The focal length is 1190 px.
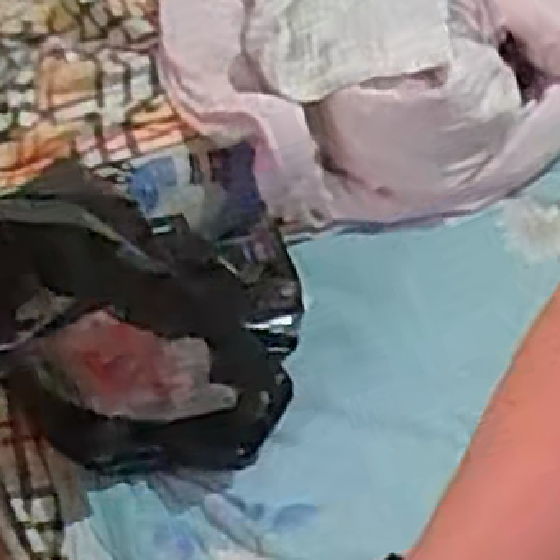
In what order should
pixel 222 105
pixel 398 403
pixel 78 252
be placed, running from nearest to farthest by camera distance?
pixel 78 252, pixel 398 403, pixel 222 105

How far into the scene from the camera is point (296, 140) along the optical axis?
100.2cm

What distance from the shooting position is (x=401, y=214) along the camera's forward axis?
3.421ft

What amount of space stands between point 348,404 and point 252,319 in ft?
0.348

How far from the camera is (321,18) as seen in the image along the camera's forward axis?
1048 millimetres

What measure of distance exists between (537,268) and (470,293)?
0.199ft

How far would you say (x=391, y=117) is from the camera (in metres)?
0.996

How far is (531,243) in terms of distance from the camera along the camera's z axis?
1.029 m

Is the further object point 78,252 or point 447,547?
point 78,252

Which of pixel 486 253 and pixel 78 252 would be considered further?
pixel 486 253

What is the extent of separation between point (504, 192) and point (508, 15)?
15.5 centimetres

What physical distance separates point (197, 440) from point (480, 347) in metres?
0.244

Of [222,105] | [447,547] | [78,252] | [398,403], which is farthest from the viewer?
[222,105]

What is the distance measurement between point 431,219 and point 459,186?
3.7 cm

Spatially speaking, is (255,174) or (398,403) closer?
(398,403)

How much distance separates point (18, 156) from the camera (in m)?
1.012

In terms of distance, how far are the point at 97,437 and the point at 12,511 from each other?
7.9cm

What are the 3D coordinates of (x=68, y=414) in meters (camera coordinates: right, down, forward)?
(-0.148, 0.094, 0.822)

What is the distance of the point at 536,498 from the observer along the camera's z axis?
1.317 ft

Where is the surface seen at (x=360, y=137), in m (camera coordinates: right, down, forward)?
(0.067, -0.119, 1.009)

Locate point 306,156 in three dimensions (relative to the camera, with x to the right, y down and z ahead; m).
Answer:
(0.022, -0.103, 1.017)

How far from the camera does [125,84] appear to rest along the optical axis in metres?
1.051

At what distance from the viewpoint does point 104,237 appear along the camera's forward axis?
2.540 ft
